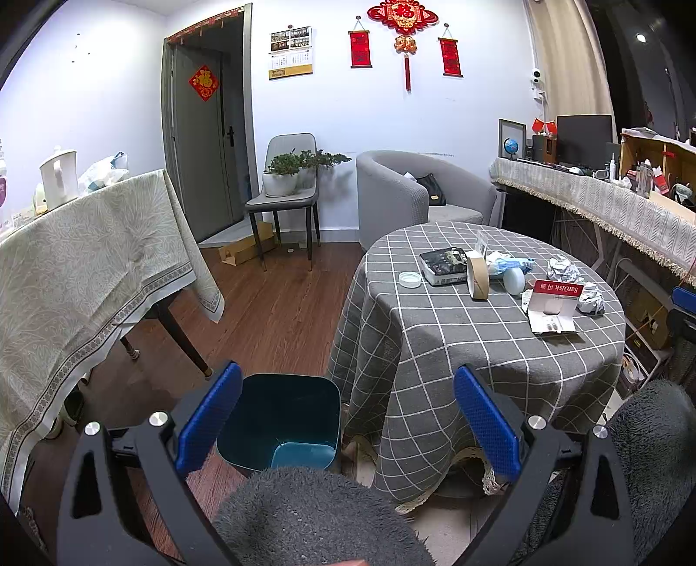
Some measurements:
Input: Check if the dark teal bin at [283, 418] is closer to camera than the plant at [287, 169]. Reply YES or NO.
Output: YES
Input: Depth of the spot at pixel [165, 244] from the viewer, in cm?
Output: The camera is 49.5 centimetres from the spot at pixel [165, 244].
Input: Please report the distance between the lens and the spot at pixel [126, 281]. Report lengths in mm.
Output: About 399 millimetres from the camera.
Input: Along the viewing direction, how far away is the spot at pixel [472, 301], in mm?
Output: 318 millimetres.
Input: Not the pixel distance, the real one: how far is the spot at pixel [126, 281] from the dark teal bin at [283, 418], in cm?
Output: Just about 48.7 centimetres.
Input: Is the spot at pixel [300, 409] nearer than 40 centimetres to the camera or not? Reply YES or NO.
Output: NO
